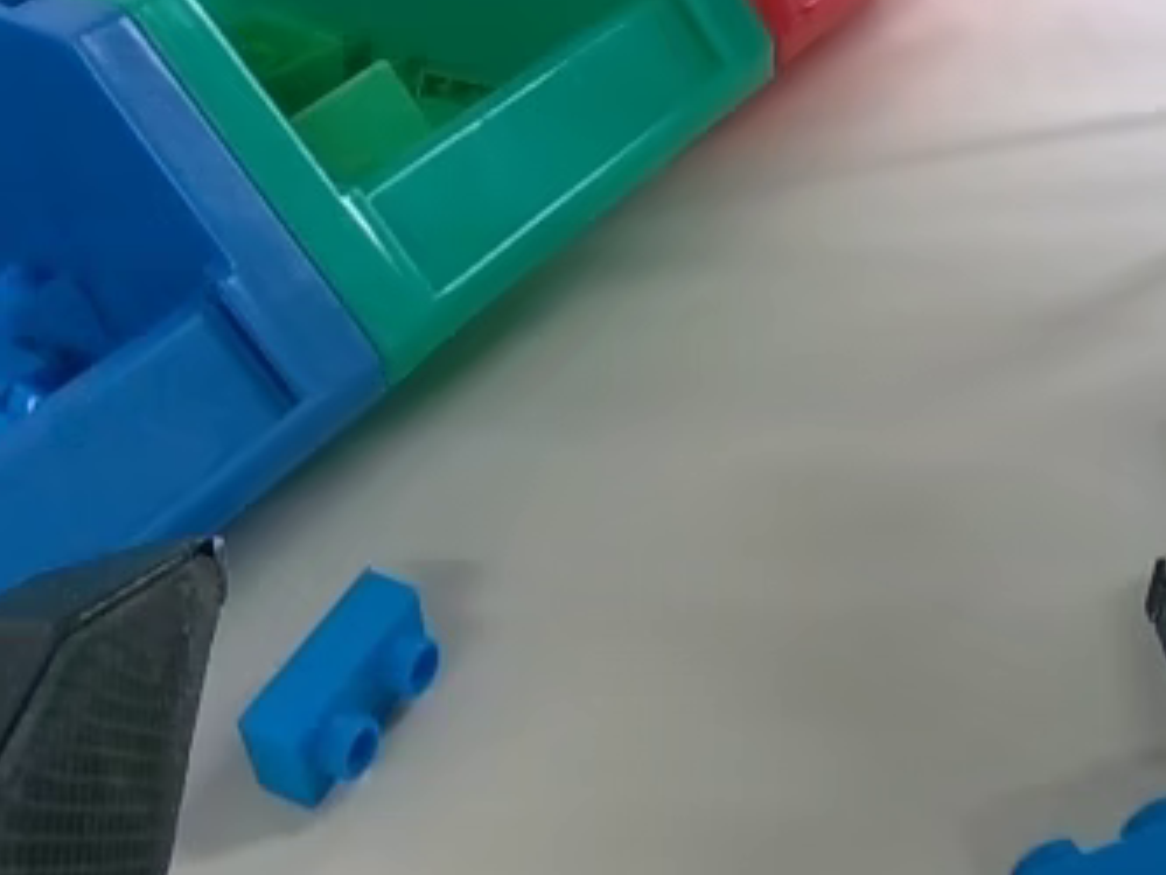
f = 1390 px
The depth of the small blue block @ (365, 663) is 19 centimeters.
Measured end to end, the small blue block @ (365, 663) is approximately 3 centimeters.
